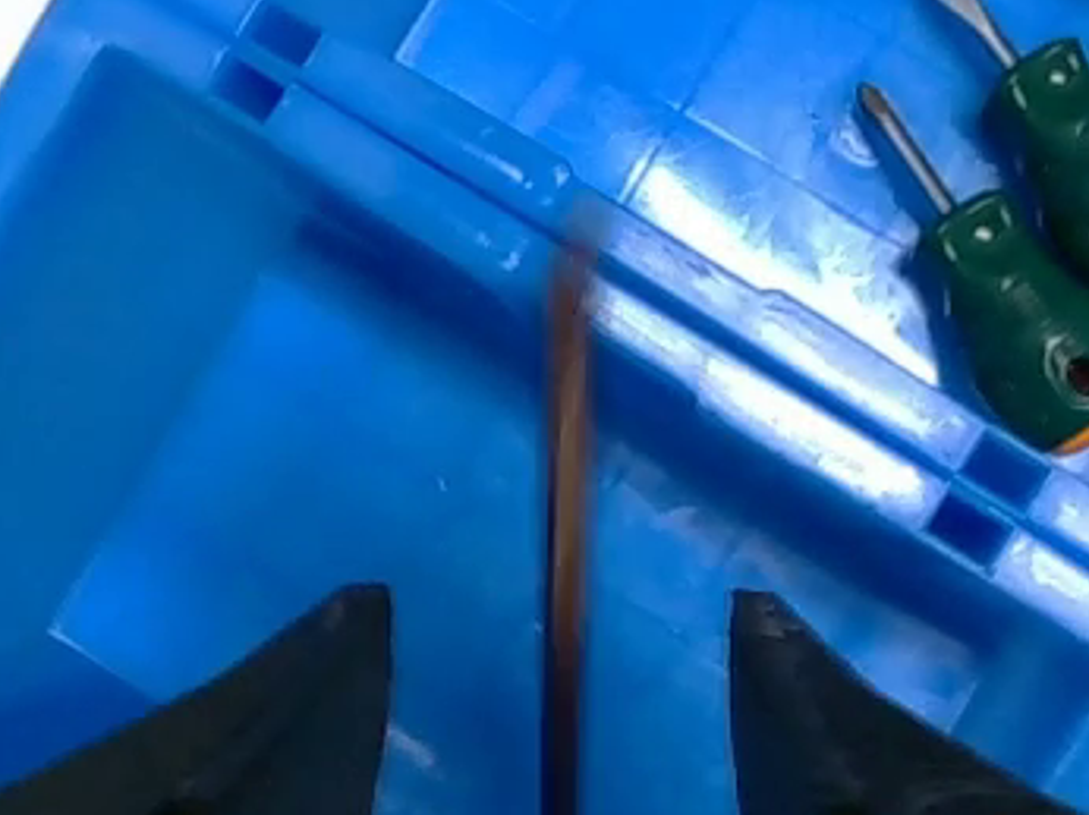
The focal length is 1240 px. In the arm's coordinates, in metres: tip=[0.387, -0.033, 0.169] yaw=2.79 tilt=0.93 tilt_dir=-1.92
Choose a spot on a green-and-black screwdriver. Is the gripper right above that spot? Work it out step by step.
Green-and-black screwdriver: at (1046, 347)
Where the gripper would land: (588, 577)
Gap right in the picture: about 0.101 m
Gap up in the picture: about 0.051 m
Picture right, in the arm's axes = (cos(yaw), sin(yaw)) = (cos(2.79), sin(2.79)) = (-0.939, 0.344)
Picture up, in the arm's axes = (-sin(yaw), cos(yaw)) = (-0.344, -0.939)
Move = gap right * picture right + gap up * picture up = 0.101 * (-0.939, 0.344) + 0.051 * (-0.344, -0.939) = (-0.112, -0.013) m
Target = tip + move = (0.387, -0.033) + (-0.112, -0.013) = (0.275, -0.046) m
Length of the move = sqrt((-0.112)^2 + (-0.013)^2) = 0.113 m
Lined up (within 0.02 m)? 0.113 >= 0.02, so no
